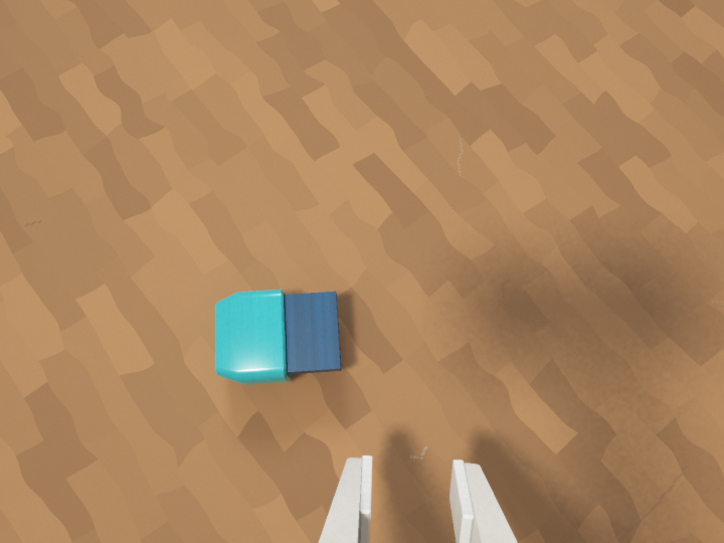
Seen from the camera, of point (78, 132) and the plug located at (276, 336) the further one is point (78, 132).
Between point (591, 155) and point (244, 329), the greater distance from the camera belongs to point (591, 155).
From the plug located at (276, 336) to point (244, 329) it is 0.9 centimeters.
When point (270, 43) and point (407, 515) are compared by camera distance, the farther is point (270, 43).
The camera sees point (575, 415) at a depth of 16.0 centimeters.
The distance between the camera and point (367, 282) comes out to 16.9 centimeters.
